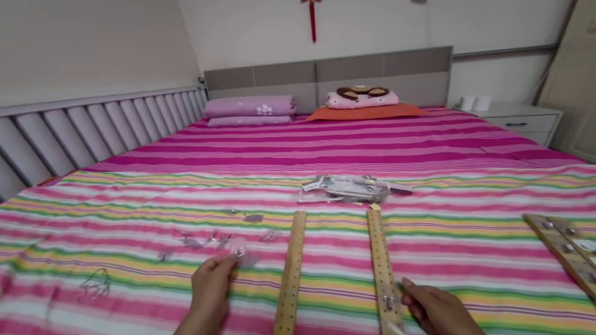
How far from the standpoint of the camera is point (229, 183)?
0.875 meters

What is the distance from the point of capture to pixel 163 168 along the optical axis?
104.0 centimetres

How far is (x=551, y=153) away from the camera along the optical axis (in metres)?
1.052

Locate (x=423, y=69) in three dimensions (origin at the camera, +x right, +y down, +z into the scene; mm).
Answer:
(958, -997, 1839)

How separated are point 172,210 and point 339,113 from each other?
4.502 feet

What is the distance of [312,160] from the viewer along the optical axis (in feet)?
3.418

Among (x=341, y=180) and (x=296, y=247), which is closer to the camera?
(x=296, y=247)

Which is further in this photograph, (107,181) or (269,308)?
(107,181)

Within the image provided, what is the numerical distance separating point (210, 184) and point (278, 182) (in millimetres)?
256

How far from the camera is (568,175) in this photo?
31.78 inches

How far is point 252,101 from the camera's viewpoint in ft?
5.571

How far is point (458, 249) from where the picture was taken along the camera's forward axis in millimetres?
541

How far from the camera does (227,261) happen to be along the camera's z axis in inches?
17.90

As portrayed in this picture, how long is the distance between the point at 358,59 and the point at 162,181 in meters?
1.833

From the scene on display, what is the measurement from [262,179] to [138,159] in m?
0.764

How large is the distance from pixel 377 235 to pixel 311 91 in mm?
1816

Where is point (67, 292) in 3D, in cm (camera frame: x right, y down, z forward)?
(-46.3, 33.1, 48.2)

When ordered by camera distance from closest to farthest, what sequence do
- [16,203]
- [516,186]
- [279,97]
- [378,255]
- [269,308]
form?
[269,308] < [378,255] < [516,186] < [16,203] < [279,97]

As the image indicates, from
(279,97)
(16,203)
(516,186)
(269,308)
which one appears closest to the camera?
(269,308)

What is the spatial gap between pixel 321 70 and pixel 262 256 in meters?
1.945

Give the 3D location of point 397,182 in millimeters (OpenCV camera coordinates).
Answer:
(319, 63, 816)

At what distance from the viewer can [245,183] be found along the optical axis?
2.832 ft

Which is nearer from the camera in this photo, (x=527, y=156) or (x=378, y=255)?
(x=378, y=255)
